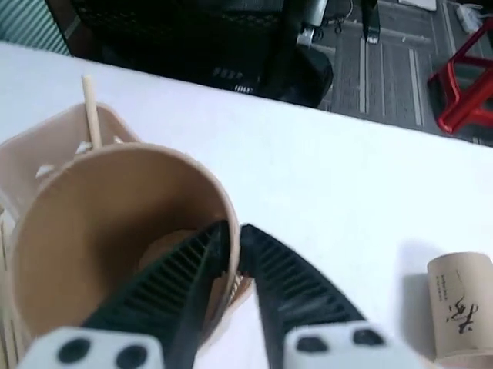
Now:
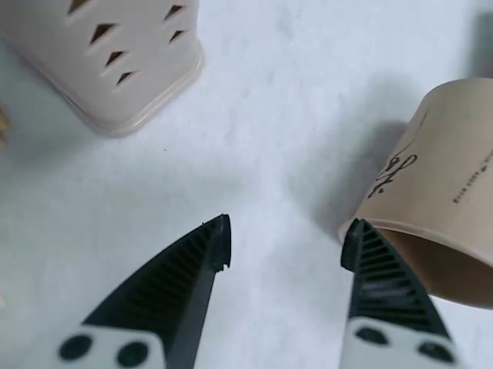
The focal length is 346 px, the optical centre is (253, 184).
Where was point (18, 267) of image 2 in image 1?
out of view
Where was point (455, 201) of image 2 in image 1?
out of view
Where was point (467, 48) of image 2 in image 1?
[402, 299]
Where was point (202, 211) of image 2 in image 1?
out of view
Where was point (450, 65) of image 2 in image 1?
[390, 312]
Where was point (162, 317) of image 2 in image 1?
on the gripper
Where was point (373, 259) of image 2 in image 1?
on the gripper
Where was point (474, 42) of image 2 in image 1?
[406, 294]
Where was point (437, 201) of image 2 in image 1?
out of view
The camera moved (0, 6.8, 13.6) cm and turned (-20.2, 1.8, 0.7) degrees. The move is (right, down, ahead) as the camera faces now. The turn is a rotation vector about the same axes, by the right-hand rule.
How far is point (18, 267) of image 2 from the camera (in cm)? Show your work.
Same point in image 1: out of view, so can't triangulate
Depth: about 15.9 cm
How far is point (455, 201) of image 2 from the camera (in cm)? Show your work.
Same point in image 1: out of view, so can't triangulate
Depth: about 12.1 cm
